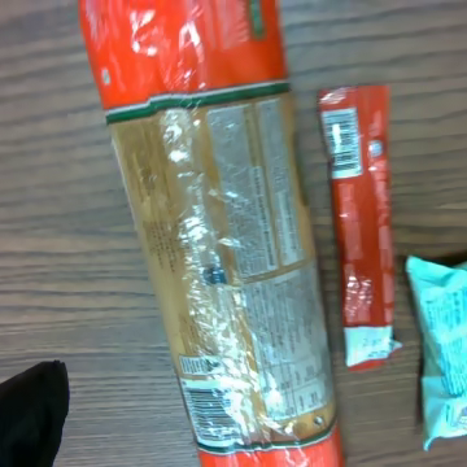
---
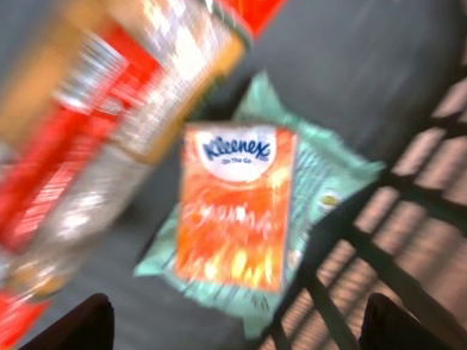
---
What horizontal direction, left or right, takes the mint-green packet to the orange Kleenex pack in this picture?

Left.

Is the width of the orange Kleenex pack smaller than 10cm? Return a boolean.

True

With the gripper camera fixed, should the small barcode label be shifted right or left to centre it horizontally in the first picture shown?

Left.

